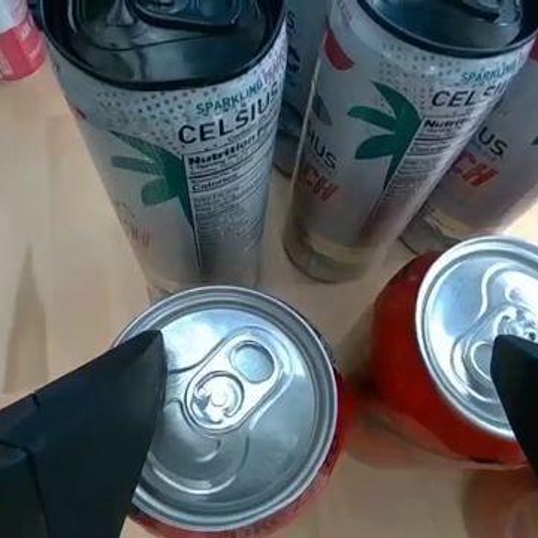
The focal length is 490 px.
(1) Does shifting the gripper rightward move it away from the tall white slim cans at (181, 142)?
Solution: Yes.
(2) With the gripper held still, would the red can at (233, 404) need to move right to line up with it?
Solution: Yes.
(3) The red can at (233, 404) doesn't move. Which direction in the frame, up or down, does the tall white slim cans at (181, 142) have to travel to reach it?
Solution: down
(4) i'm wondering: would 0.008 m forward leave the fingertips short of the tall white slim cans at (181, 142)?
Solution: Yes.
